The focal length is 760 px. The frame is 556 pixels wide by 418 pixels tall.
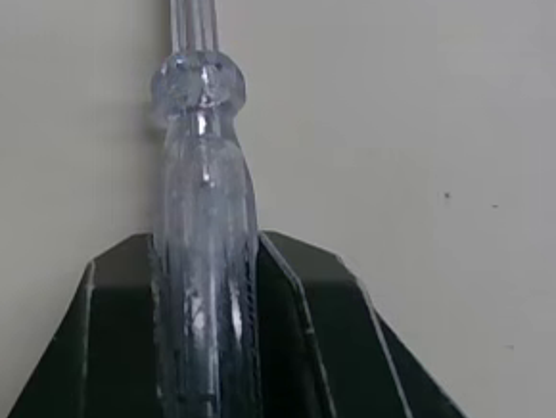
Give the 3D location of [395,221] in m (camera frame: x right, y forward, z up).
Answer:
(0.017, 0.114, -0.002)

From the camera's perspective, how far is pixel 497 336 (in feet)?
0.364

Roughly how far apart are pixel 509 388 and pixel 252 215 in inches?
1.73

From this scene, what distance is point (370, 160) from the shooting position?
0.117 metres

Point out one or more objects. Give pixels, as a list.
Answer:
- clear screwdriver [204, 165]

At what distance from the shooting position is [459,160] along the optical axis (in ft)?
0.399

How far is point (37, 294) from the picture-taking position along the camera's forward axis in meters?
0.100

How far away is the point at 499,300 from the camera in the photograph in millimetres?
113

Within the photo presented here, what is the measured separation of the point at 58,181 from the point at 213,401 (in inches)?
1.69

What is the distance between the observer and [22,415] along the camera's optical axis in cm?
6.4

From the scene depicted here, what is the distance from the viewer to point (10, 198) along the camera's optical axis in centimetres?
10.6

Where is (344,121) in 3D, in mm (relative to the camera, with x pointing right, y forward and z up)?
(10, 119, 13)

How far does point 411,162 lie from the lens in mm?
119
